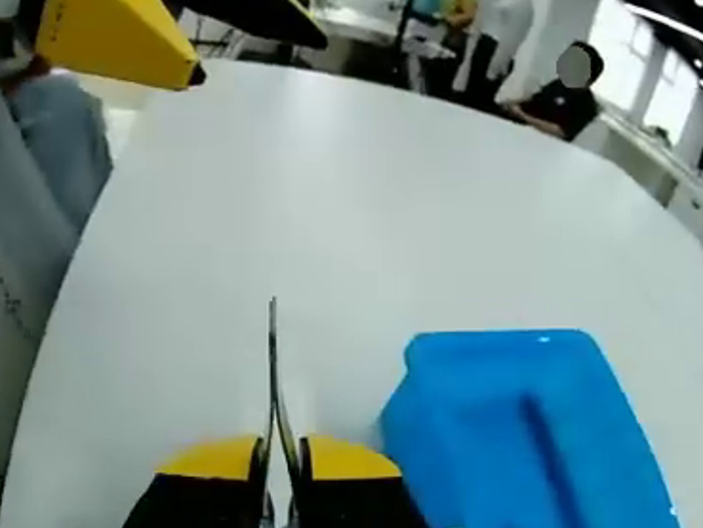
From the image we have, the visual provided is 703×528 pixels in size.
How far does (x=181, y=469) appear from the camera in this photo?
73mm

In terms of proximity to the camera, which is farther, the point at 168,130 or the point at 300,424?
the point at 168,130

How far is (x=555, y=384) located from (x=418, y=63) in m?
2.179

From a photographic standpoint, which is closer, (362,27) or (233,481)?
(233,481)

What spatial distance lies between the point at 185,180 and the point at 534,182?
477mm

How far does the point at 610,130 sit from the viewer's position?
95.38 inches

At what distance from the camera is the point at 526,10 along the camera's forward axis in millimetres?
1847

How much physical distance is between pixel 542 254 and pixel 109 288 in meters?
0.369

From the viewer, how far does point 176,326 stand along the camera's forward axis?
188 millimetres

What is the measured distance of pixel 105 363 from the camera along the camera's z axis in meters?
0.158

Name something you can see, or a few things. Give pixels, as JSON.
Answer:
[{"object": "tweezers", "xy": [273, 363]}]

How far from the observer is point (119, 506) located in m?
0.114

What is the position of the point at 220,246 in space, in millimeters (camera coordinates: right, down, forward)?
(-83, -10, 245)

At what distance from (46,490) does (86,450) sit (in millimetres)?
26

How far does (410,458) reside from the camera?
0.149m

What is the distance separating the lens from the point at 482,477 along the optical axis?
0.559 feet

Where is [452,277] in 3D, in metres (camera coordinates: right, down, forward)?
(0.076, 0.010, 0.295)

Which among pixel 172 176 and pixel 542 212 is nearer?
pixel 172 176
